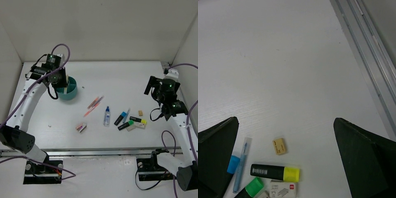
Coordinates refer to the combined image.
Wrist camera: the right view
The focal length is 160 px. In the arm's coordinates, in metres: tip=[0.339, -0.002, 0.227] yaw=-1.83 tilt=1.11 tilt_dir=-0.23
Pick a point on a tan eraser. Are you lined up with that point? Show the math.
Tan eraser: pixel (280, 146)
Going straight down, the gripper lands at: (294, 133)
Offset right in the image ≈ -0.030 m
Offset up in the image ≈ -0.029 m
Image right, in the arm's axes = (cos(yaw), sin(yaw)) = (cos(-1.83), sin(-1.83)) = (-0.256, -0.967)
Image up, in the arm's axes = (-sin(yaw), cos(yaw)) = (0.967, -0.256)
Move = offset right × image right + offset up × image up = -0.030 × (-0.256, -0.967) + (-0.029) × (0.967, -0.256) = (-0.020, 0.036) m
New position = tip + move = (0.339, -0.002) + (-0.020, 0.036) = (0.319, 0.034) m
Length of the move = √((-0.020)² + 0.036²) = 0.041 m
Lined up (within 0.02 m)? 0.041 ≥ 0.02, so no
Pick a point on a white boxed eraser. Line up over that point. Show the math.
White boxed eraser: pixel (283, 189)
Going straight down, the gripper lands at: (294, 133)
Offset right in the image ≈ -0.024 m
Offset up in the image ≈ -0.114 m
Image right, in the arm's axes = (cos(yaw), sin(yaw)) = (cos(-1.83), sin(-1.83)) = (-0.256, -0.967)
Image up, in the arm's axes = (-sin(yaw), cos(yaw)) = (0.967, -0.256)
Move = offset right × image right + offset up × image up = -0.024 × (-0.256, -0.967) + (-0.114) × (0.967, -0.256) = (-0.104, 0.052) m
New position = tip + move = (0.339, -0.002) + (-0.104, 0.052) = (0.235, 0.050) m
Length of the move = √((-0.104)² + 0.052²) = 0.116 m
Lined up to begin with (within 0.02 m)? 0.116 ≥ 0.02, so no
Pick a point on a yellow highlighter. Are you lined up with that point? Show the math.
Yellow highlighter: pixel (274, 171)
Going straight down, the gripper lands at: (294, 133)
Offset right in the image ≈ -0.042 m
Offset up in the image ≈ -0.080 m
Image right, in the arm's axes = (cos(yaw), sin(yaw)) = (cos(-1.83), sin(-1.83)) = (-0.256, -0.967)
Image up, in the arm's axes = (-sin(yaw), cos(yaw)) = (0.967, -0.256)
Move = offset right × image right + offset up × image up = -0.042 × (-0.256, -0.967) + (-0.080) × (0.967, -0.256) = (-0.067, 0.061) m
New position = tip + move = (0.339, -0.002) + (-0.067, 0.061) = (0.272, 0.059) m
Length of the move = √((-0.067)² + 0.061²) = 0.091 m
Lined up (within 0.02 m)? 0.091 ≥ 0.02, so no
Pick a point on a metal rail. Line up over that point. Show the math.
Metal rail: pixel (377, 70)
Going straight down, the gripper lands at: (294, 133)
Offset right in the image ≈ 0.211 m
Offset up in the image ≈ 0.152 m
Image right, in the arm's axes = (cos(yaw), sin(yaw)) = (cos(-1.83), sin(-1.83)) = (-0.256, -0.967)
Image up, in the arm's axes = (-sin(yaw), cos(yaw)) = (0.967, -0.256)
Move = offset right × image right + offset up × image up = 0.211 × (-0.256, -0.967) + 0.152 × (0.967, -0.256) = (0.093, -0.243) m
New position = tip + move = (0.339, -0.002) + (0.093, -0.243) = (0.432, -0.245) m
Length of the move = √(0.093² + (-0.243)²) = 0.260 m
Lined up to begin with (within 0.02 m)? 0.260 ≥ 0.02, so no
